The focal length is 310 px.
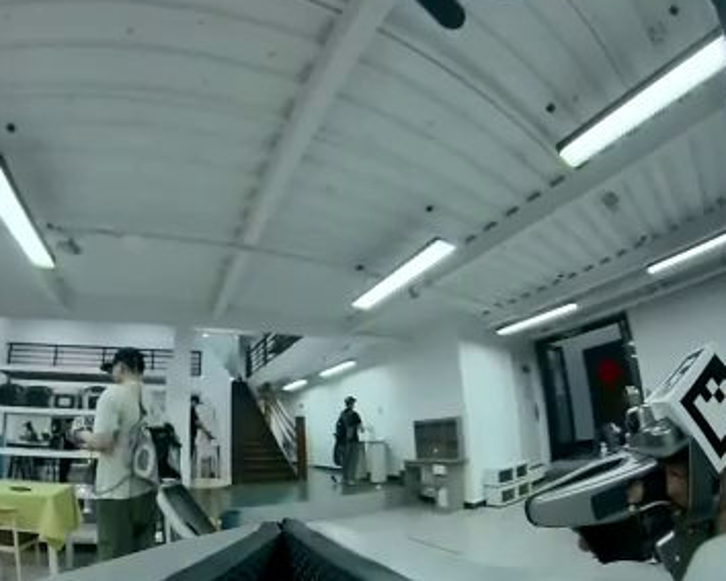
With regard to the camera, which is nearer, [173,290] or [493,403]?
[173,290]

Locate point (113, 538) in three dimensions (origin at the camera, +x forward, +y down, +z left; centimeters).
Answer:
(87.5, 119.6, 118.4)

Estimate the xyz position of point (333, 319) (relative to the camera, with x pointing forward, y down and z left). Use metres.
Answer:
(4.562, 0.411, 0.421)

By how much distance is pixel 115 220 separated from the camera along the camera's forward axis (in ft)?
6.704

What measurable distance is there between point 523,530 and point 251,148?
4190 mm

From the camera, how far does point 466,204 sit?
274.1 centimetres

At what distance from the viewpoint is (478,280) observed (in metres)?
4.034

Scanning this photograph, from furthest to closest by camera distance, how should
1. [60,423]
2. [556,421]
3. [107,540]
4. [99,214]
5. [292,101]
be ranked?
[556,421]
[60,423]
[99,214]
[292,101]
[107,540]

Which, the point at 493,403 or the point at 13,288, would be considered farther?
the point at 493,403

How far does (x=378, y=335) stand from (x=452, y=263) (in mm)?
1936

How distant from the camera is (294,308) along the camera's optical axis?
414.2cm

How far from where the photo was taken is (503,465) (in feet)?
14.167

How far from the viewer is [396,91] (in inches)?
68.48

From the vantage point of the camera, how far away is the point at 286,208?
2443 millimetres

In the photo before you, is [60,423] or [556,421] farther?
[556,421]

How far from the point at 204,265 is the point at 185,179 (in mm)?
1165

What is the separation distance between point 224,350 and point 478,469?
4924 mm

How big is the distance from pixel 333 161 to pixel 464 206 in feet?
4.005

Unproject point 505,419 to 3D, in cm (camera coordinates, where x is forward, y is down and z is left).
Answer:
(472.4, 193.1, -237.1)

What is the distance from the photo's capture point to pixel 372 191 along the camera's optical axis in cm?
246.1

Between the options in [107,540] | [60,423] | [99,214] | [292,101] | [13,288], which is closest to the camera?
[107,540]

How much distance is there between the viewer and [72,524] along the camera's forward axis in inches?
47.12

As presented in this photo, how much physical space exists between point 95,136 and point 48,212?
916 millimetres
